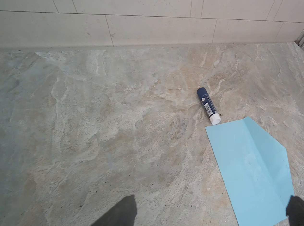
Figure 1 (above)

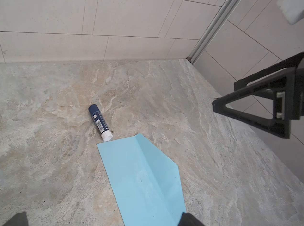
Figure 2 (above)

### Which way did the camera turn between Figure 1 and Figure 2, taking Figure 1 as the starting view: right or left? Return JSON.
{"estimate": "right"}

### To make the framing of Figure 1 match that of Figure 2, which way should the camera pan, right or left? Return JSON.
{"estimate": "right"}

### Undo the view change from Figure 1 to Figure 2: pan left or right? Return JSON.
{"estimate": "left"}

